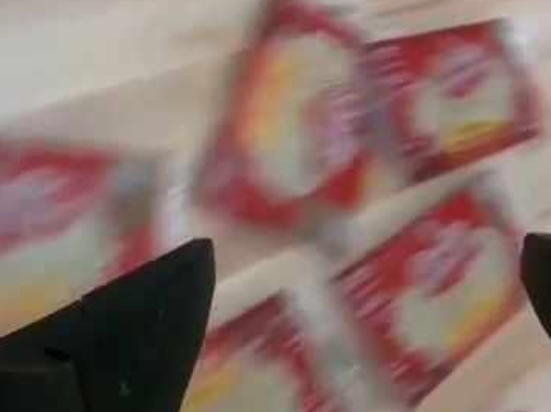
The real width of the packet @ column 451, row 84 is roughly 10.6 centimeters.
